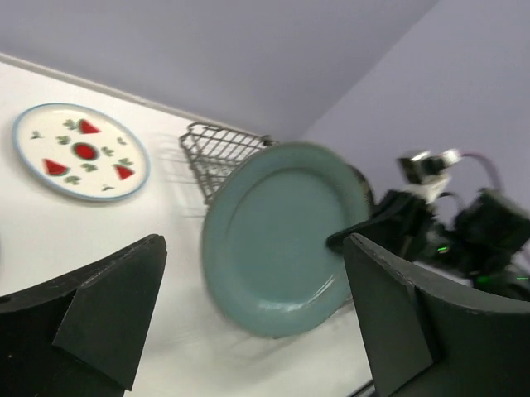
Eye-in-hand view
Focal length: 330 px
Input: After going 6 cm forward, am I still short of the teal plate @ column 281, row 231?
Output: Yes
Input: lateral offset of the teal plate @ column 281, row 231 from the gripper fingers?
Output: Right: 2 cm
